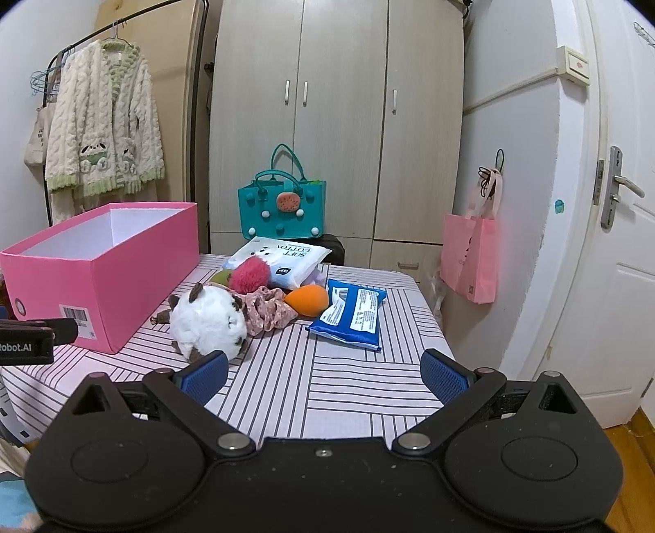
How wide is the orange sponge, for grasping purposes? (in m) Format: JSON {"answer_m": 0.044}
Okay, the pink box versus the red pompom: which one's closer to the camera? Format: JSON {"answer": "pink box"}
